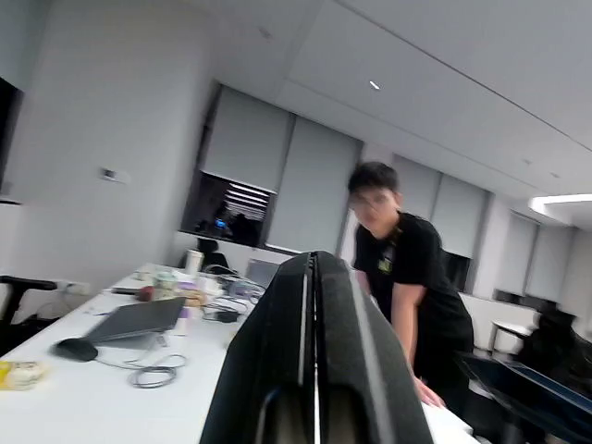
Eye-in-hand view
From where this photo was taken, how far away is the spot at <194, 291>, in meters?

1.330 meters

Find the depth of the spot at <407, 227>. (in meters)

1.101 meters

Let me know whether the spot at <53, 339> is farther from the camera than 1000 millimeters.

no

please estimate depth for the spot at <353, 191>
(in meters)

1.071 meters

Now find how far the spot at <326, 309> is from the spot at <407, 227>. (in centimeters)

110.9 centimeters

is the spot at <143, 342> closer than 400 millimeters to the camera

no

